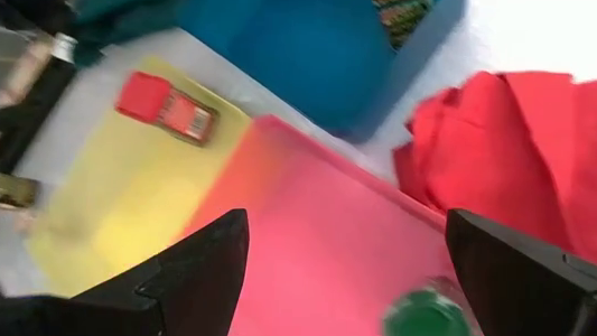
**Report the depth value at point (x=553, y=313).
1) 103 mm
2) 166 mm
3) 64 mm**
3) 64 mm

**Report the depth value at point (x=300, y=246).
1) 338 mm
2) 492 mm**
1) 338 mm

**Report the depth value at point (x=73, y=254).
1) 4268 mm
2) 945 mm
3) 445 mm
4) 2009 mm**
3) 445 mm

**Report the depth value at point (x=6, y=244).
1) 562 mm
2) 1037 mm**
1) 562 mm

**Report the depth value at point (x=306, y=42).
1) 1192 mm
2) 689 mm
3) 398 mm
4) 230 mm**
3) 398 mm

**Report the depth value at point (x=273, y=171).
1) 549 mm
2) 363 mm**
2) 363 mm

